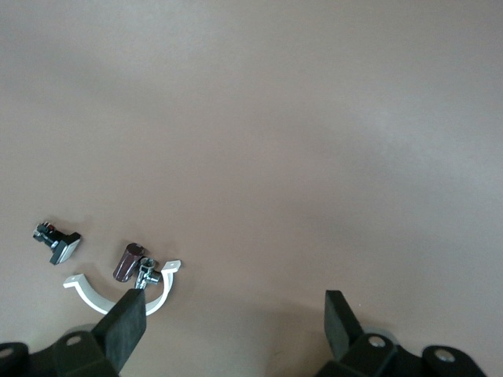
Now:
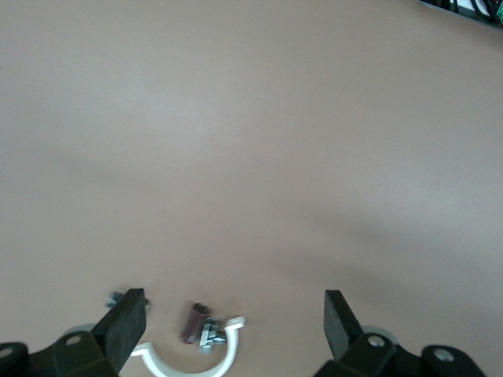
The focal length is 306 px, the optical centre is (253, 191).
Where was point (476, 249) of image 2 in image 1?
[427, 225]
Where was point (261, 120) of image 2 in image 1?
[217, 47]
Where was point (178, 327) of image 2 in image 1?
[112, 263]
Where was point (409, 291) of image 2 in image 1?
[351, 256]
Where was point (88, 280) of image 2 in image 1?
[11, 208]
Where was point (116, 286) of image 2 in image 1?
[44, 217]
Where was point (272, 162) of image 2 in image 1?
[226, 103]
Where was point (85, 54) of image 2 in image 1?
out of view
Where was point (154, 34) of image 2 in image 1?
out of view
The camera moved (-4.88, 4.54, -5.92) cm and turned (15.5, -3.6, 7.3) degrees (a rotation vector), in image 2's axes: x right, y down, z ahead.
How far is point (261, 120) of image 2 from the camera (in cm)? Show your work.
In image 1: (217, 47)
Lens distortion: small
Without the rotation = (217, 47) rotated by (-15.5, 3.6, -7.3) degrees = (227, 143)
Shift in x = 227 - 261 = -34 px
Pixels from centre = 227 - 253 = -26 px
Depth = (focal length · move right - pixels from centre · move ahead) / shift = (306 · (-4.88) - (-26) · (-5.92)) / (-34) = (-1493.28 - 153.92) / (-34) = -1647.2 / (-34) = 48.4 cm
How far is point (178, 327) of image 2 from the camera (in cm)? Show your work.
In image 1: (112, 263)
Lens distortion: small
Without the rotation = (112, 263) rotated by (-15.5, 3.6, -7.3) degrees = (137, 374)
Shift in y = 374 - 327 = 47 px
Pixels from centre = 374 - 191 = 183 px
Depth = (focal length · move down - pixels from centre · move ahead) / shift = (306 · 4.54 - 183 · (-5.92)) / 47 = (1389.24 - (-1083.36)) / 47 = 2472.6 / 47 = 52.6 cm
